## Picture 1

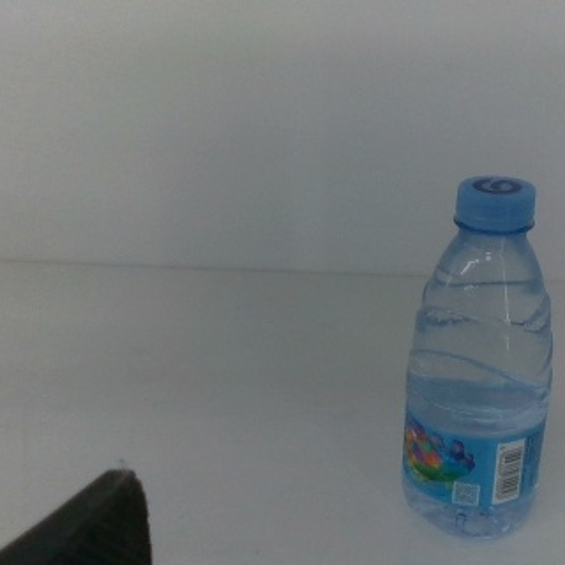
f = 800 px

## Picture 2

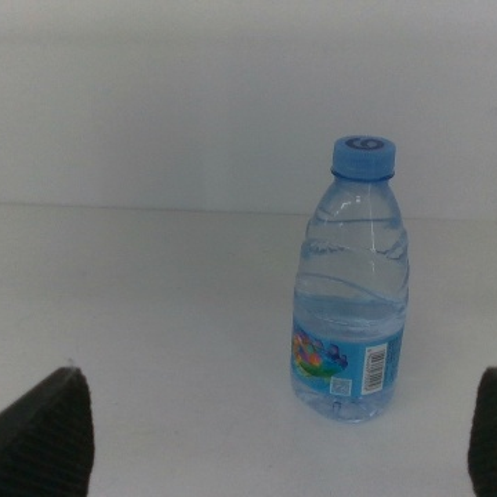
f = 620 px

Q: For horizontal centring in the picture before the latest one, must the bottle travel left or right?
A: left
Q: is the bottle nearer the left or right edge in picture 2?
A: right
